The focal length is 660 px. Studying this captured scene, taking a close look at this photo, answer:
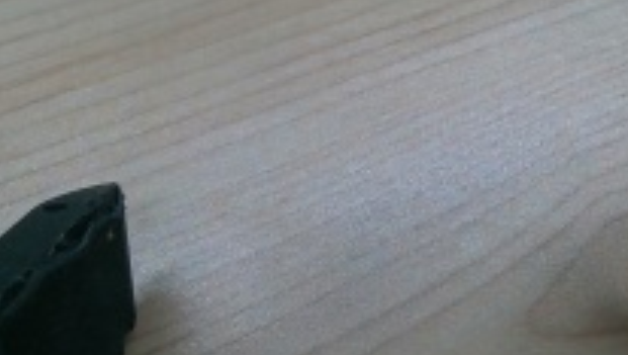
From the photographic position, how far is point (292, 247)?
10.8 centimetres

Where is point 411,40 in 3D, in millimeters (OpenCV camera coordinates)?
(19, -27, 129)

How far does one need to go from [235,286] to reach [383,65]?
0.168 feet

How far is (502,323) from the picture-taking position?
101mm

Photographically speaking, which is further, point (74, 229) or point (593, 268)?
point (593, 268)

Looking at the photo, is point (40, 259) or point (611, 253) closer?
point (40, 259)

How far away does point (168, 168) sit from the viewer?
11.5 cm

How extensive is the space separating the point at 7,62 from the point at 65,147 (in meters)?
0.02

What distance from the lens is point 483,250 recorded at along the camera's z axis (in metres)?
0.11

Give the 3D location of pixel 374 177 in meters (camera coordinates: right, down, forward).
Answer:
(0.010, 0.000, 0.114)

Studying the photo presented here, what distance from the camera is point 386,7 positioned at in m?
0.13

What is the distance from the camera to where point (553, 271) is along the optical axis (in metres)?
0.10

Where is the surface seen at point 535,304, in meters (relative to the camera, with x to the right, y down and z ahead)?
(0.035, 0.020, 0.103)

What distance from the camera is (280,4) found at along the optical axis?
0.13 meters

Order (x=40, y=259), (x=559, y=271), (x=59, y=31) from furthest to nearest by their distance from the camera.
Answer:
(x=59, y=31) → (x=559, y=271) → (x=40, y=259)

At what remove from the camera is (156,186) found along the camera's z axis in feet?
0.37

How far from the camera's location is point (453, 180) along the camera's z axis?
114 millimetres

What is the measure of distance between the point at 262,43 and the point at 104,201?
5.5 centimetres

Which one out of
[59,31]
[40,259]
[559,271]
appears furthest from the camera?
[59,31]

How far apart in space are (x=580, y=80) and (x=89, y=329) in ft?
0.32

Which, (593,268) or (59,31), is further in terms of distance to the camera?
(59,31)
